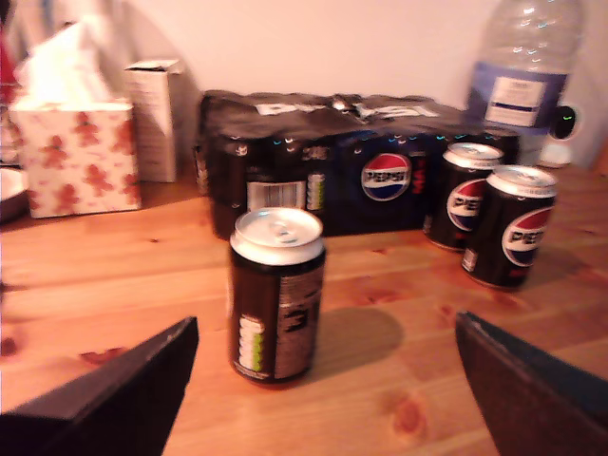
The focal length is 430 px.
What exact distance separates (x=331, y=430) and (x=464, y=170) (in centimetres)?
30.5

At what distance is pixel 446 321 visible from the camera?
390 mm

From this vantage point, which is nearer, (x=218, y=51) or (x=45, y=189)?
(x=45, y=189)

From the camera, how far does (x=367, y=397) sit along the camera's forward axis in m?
0.306

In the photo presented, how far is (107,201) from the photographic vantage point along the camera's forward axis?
0.513m

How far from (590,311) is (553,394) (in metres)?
0.421

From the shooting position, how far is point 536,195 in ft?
1.286

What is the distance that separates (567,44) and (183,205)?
64.7 centimetres

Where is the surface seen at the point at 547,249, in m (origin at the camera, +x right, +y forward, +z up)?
(0.291, 0.530, -0.020)

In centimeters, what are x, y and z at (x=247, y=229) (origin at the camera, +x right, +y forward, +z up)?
(-4.0, 27.1, 0.2)

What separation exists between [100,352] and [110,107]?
0.916 ft

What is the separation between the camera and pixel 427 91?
78.1cm

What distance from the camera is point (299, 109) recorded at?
55.6cm

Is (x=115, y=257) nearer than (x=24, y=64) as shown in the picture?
Yes

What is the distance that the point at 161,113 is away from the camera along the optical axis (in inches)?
22.33

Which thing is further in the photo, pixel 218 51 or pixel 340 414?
pixel 218 51

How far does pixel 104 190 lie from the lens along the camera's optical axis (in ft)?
1.657

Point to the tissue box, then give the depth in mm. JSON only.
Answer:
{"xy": [76, 157], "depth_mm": 477}
